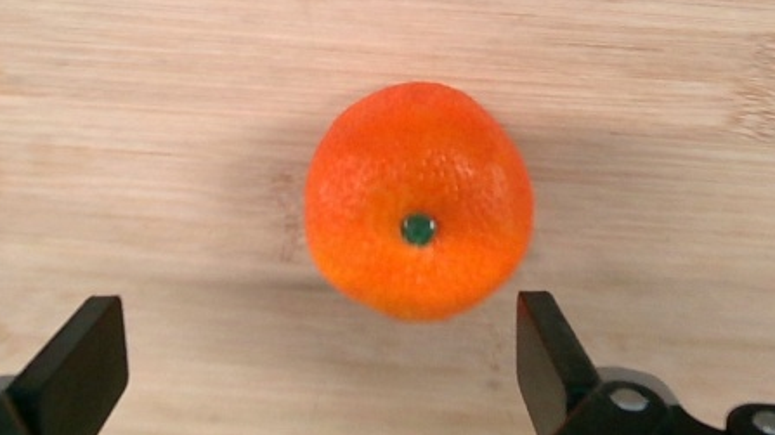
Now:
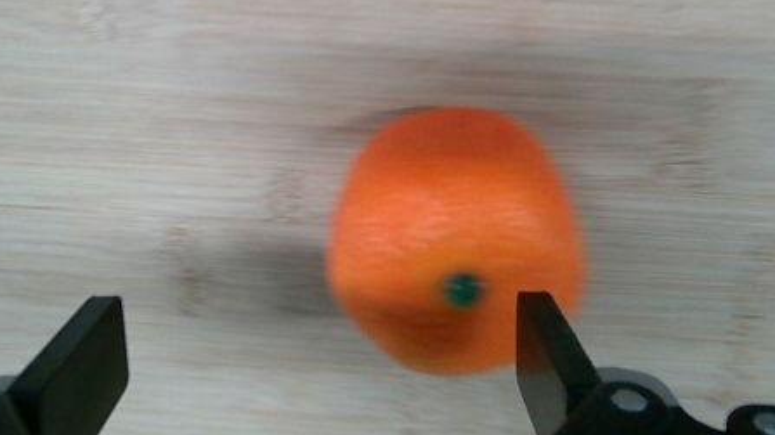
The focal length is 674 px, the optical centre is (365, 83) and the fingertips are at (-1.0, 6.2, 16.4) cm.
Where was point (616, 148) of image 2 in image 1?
[693, 98]
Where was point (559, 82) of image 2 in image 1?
[642, 35]
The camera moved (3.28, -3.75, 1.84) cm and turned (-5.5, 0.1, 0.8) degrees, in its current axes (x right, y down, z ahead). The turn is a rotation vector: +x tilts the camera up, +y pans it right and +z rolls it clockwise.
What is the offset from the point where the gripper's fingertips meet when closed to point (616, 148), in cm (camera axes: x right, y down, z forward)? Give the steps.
Same point in image 1: (693, 98)
Lens distortion: small
Corrected for the turn = (693, 98) rotated by (5.5, -0.1, -0.8) degrees = (692, 29)
Disparity in y = 29 - 148 = -119 px
Pixels from centre = 29 - 83 = -54 px
Depth = (focal length · move down - pixels from centre · move ahead) / disparity = (674 · (-3.75) - (-54) · 1.84) / (-119) = (-2527.5 - (-99.36)) / (-119) = -2428.14 / (-119) = 20.4 cm
Right of the camera = (x - centre x) · depth / focal length = (616 - 365) · 20.4 / 674 = 7.6 cm
Down from the camera = (y - centre y) · depth / focal length = (148 - 83) · 20.4 / 674 = 2.0 cm
From the fingertips = (right, down, depth) - fingertips = (7.6, 2.0, 20.4) - (-1.0, 6.2, 16.4) = (8.6, -4.2, 4.0) cm
Between the fingers? no
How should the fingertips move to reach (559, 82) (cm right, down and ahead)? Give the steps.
Same point in image 1: (642, 35)
Lens distortion: small
Corrected for the turn = (642, 35) rotated by (5.5, -0.1, -0.8) degrees = (643, -35)
Disparity in y = -35 - 82 = -117 px
Pixels from centre = -35 - 83 = -118 px
Depth = (focal length · move down - pixels from centre · move ahead) / disparity = (674 · (-3.75) - (-118) · 1.84) / (-117) = (-2527.5 - (-217.12)) / (-117) = -2310.38 / (-117) = 19.7 cm
Right of the camera = (x - centre x) · depth / focal length = (559 - 365) · 19.7 / 674 = 5.7 cm
Down from the camera = (y - centre y) · depth / focal length = (82 - 83) · 19.7 / 674 = 0.0 cm
From the fingertips = (right, down, depth) - fingertips = (5.7, 0.0, 19.7) - (-1.0, 6.2, 16.4) = (6.7, -6.2, 3.3) cm
Between the fingers? no
